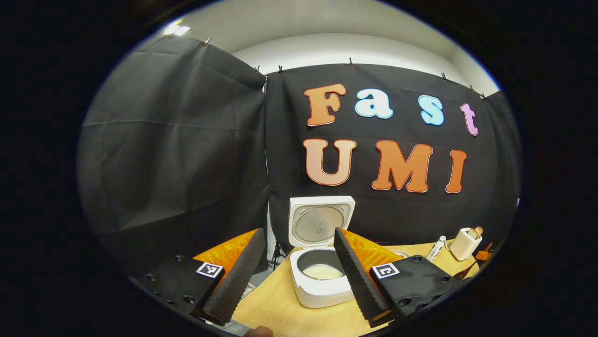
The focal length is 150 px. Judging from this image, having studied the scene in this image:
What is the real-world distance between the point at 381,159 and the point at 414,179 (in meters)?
0.244

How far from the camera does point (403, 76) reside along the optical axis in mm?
619

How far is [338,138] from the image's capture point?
824 millimetres

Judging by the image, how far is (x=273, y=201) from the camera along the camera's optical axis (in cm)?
103.2

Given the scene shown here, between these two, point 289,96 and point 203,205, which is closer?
point 203,205

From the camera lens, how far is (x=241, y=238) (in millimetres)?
117

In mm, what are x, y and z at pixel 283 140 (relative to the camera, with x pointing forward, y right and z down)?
(961, -108, -215)

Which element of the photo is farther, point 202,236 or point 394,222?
point 394,222

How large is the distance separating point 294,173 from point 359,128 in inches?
20.33

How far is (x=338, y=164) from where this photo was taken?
2.738 feet

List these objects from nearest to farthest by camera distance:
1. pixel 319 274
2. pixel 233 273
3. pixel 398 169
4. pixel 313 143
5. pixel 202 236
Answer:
pixel 233 273 < pixel 319 274 < pixel 202 236 < pixel 398 169 < pixel 313 143

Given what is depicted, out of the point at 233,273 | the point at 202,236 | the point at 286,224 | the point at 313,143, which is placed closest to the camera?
the point at 233,273

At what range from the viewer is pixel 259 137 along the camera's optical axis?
94.1cm

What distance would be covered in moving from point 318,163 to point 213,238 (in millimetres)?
757

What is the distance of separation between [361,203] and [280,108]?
2.864ft

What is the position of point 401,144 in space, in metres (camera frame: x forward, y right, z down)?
(0.684, 0.562, -0.159)

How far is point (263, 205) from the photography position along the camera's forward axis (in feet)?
3.179

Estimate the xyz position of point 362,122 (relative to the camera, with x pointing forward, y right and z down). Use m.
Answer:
(0.765, 0.356, -0.303)

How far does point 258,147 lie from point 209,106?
44.0 centimetres

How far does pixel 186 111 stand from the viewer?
45.5 cm

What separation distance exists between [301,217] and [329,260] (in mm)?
281

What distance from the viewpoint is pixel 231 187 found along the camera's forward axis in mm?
722

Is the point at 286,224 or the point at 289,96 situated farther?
the point at 286,224
